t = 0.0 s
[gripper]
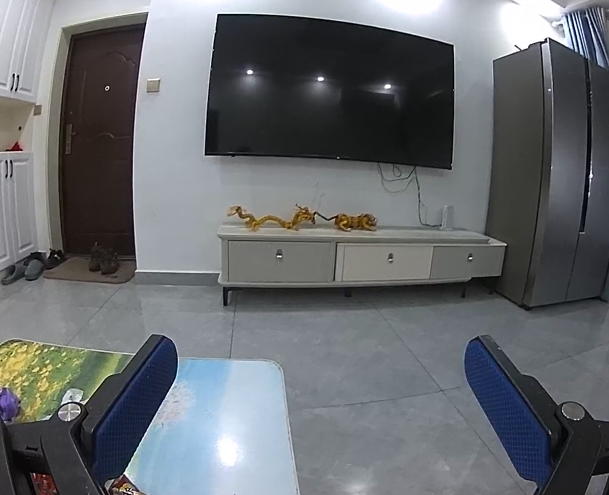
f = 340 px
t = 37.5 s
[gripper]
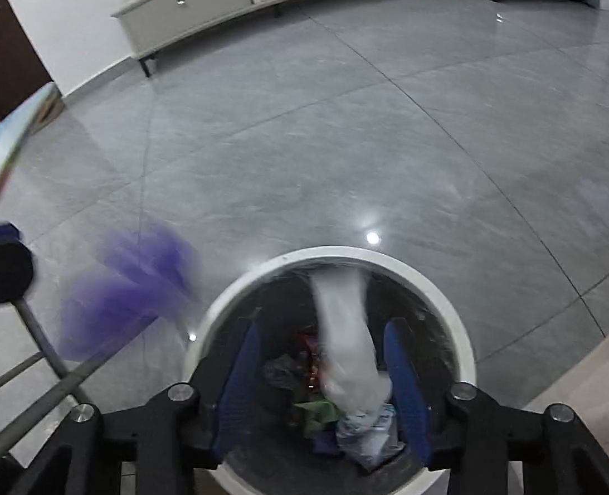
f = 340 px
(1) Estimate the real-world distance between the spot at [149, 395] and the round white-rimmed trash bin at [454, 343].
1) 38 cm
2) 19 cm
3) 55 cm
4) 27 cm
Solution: 3) 55 cm
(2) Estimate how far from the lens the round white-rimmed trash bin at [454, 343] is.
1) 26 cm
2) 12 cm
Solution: 1) 26 cm
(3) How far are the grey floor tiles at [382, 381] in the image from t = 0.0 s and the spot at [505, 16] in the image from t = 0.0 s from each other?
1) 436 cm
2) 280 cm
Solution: 2) 280 cm
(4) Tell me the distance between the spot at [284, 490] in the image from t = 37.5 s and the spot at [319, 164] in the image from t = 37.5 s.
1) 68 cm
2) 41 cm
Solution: 1) 68 cm
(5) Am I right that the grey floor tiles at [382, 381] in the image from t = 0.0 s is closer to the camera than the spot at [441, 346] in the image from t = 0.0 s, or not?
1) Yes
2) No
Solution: 1) Yes
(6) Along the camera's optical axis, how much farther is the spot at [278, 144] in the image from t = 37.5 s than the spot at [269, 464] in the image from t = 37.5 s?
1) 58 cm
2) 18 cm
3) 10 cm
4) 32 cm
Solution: 1) 58 cm
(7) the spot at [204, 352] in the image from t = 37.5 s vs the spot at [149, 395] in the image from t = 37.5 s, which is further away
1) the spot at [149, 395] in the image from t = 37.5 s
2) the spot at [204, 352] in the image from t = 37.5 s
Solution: 1) the spot at [149, 395] in the image from t = 37.5 s
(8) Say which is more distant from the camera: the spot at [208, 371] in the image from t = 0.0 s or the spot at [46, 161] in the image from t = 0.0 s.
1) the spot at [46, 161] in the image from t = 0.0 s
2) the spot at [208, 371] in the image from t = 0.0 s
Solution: 1) the spot at [46, 161] in the image from t = 0.0 s
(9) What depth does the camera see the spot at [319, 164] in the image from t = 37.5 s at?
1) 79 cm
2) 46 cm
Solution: 1) 79 cm
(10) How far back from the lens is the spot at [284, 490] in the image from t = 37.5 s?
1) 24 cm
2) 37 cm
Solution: 1) 24 cm
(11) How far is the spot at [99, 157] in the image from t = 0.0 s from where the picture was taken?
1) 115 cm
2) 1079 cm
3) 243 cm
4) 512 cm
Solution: 3) 243 cm
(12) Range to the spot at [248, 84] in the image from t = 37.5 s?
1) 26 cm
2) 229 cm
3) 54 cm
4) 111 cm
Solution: 4) 111 cm
